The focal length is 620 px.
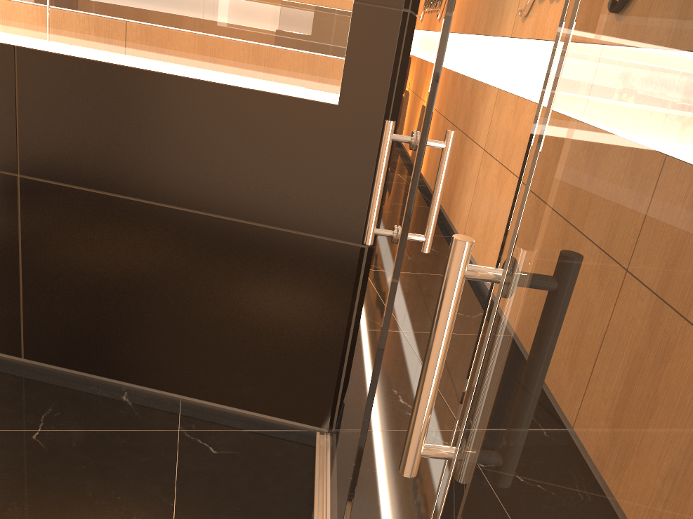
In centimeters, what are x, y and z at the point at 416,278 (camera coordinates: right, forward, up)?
(54, 483, -14)

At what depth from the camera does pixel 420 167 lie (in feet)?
4.81

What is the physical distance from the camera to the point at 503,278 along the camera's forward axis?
64cm

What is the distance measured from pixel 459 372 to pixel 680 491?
3308mm

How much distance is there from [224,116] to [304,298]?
0.79 m

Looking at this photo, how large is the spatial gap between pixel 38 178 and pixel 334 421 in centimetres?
158

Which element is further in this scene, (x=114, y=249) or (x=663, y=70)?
(x=114, y=249)

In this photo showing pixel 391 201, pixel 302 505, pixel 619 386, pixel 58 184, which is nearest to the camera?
pixel 619 386

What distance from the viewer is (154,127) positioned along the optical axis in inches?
96.0

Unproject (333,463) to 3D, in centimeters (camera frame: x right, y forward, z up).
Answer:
(-5, 233, -76)

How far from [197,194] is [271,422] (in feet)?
3.57

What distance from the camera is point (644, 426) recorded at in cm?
36

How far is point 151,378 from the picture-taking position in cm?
283

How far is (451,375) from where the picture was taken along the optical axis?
3.50m

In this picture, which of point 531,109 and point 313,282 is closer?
point 313,282

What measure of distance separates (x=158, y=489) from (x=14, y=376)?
1007 mm

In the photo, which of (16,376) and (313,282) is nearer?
(313,282)

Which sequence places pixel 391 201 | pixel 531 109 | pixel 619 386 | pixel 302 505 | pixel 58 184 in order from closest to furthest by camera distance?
pixel 619 386
pixel 391 201
pixel 302 505
pixel 58 184
pixel 531 109

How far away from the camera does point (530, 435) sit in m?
0.52

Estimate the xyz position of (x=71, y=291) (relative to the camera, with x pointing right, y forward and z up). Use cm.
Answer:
(-121, 274, -14)

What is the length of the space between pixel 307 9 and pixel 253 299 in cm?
116

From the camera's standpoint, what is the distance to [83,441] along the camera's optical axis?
2.53 metres

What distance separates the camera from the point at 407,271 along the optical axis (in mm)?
4932
